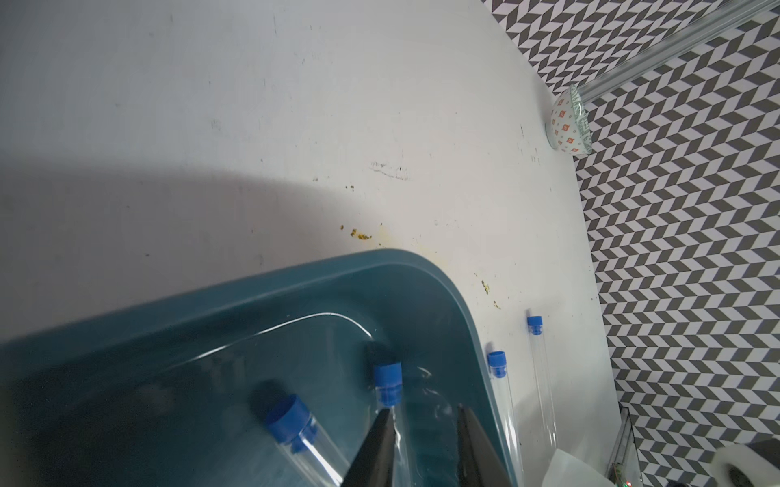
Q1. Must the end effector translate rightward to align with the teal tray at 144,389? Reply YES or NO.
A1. NO.

